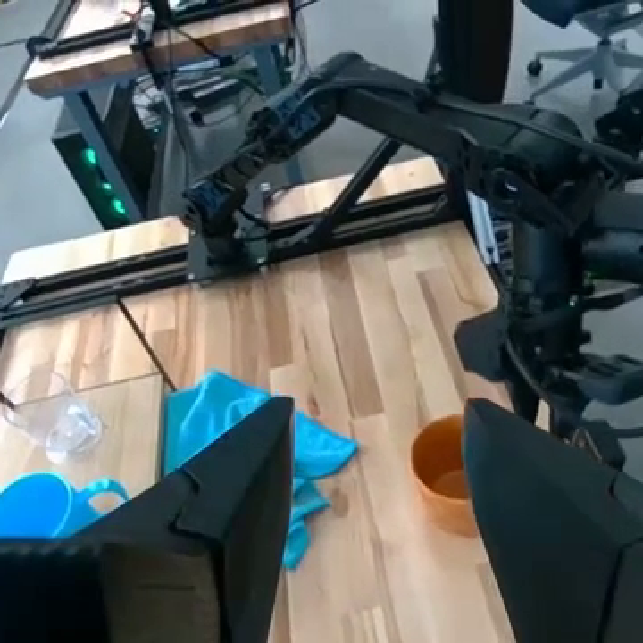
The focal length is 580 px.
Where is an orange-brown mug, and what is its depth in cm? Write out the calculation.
Position in the image: (436, 447)
Edge pixels: (433, 422), (449, 532)
Apparent span = sqrt((449 - 433)^2 + (532 - 422)^2) = 111 px
Actual span ≈ 11.0 cm
Distance = focal length * actual span / apparent span = 580 * 11.0 / 111 = 57.5 cm
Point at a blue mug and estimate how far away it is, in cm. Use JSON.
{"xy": [40, 509], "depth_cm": 53.6}
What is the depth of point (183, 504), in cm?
6.6
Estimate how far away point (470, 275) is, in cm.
81.2
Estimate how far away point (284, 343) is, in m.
0.785
